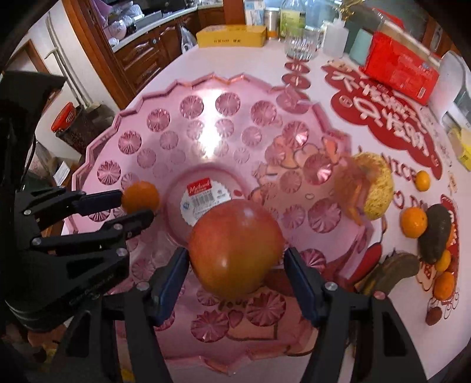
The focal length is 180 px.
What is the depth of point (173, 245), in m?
0.171
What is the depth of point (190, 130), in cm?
19.6
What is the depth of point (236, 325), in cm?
10.4
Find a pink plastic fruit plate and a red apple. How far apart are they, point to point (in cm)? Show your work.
Pink plastic fruit plate: pixel (254, 137), depth ≈ 18.6 cm
Red apple: pixel (236, 242), depth ≈ 9.0 cm
Difference in the image plane ≈ 9.3 cm
Depth difference = 18.6 - 9.0 = 9.6 cm
Distance = sqrt(difference in the image plane^2 + depth difference^2) = sqrt(9.3^2 + 9.6^2) = 13.4 cm
